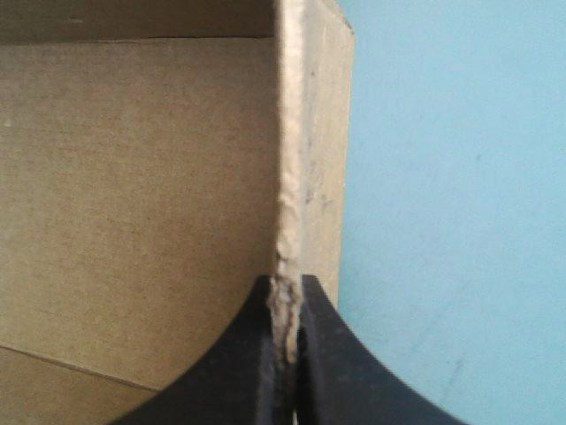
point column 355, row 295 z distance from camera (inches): 12
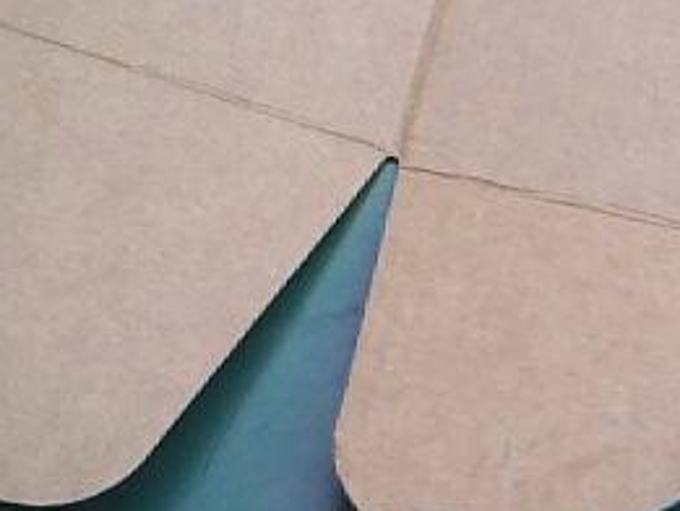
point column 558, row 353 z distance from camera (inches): 10
